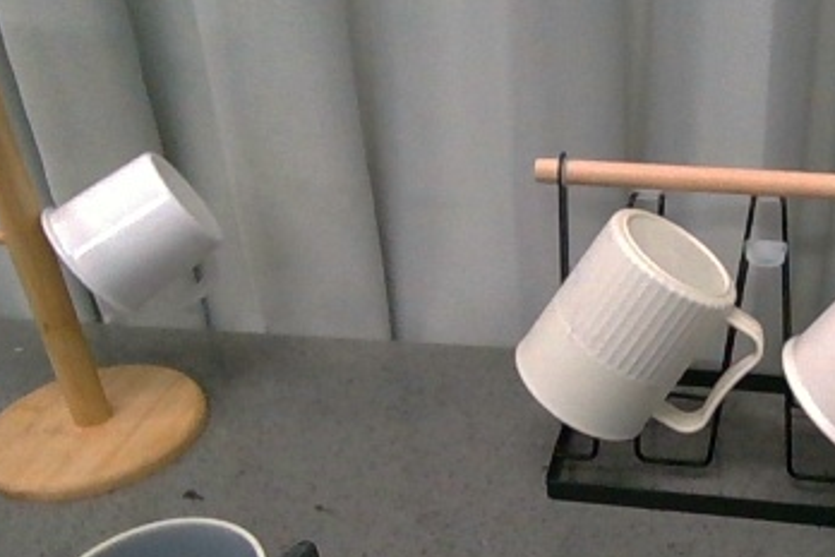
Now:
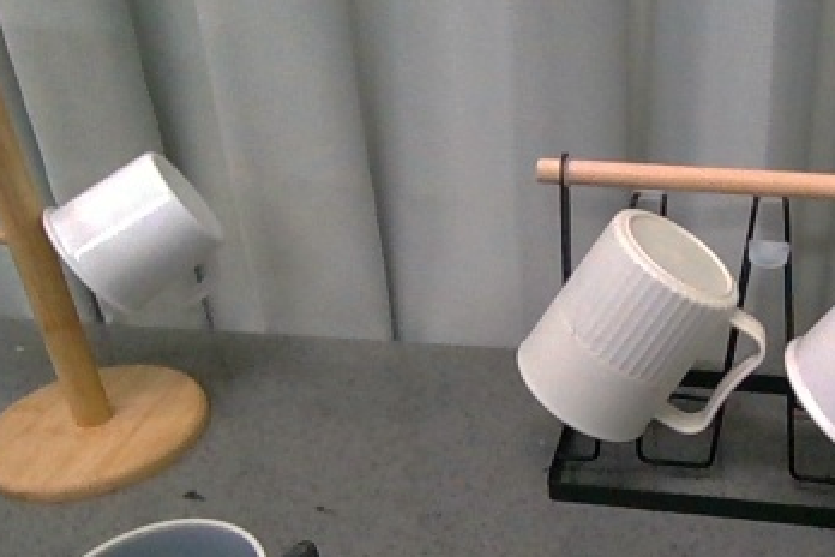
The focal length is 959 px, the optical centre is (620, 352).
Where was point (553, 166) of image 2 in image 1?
[550, 166]
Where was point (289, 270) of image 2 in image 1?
[287, 270]
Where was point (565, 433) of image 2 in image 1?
[563, 432]
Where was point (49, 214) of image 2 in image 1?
[47, 215]
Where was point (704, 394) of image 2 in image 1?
[702, 393]
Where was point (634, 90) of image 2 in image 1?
[632, 89]
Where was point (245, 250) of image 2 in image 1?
[244, 250]
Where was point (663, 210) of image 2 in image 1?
[661, 209]
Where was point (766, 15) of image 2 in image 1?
[763, 15]
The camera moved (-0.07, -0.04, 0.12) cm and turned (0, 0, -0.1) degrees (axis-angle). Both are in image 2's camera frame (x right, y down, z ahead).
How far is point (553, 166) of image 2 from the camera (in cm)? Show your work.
Same point in image 1: (550, 166)
Lens distortion: small
Corrected for the turn = (550, 166) rotated by (0, 0, 0.1) degrees = (550, 166)
Disparity in x = 550 − 553 = -3 px, too small to triangulate
Depth by eye ≈ 51.1 cm
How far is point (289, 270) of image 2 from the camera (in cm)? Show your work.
Same point in image 1: (287, 270)
Lens distortion: small
Corrected for the turn = (287, 270) rotated by (0, 0, 0.1) degrees = (287, 269)
Disparity in x = 287 − 289 = -2 px, too small to triangulate
Depth by eye ≈ 68.2 cm
